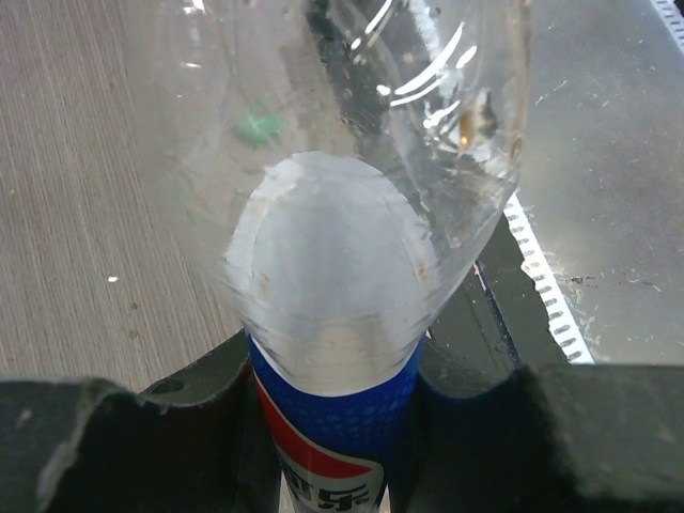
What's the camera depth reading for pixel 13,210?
0.251 m
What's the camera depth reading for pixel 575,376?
0.035 m
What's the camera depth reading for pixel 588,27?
0.467 m
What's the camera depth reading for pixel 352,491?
0.088 m
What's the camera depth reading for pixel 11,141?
0.263 m
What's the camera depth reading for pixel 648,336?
0.354 m
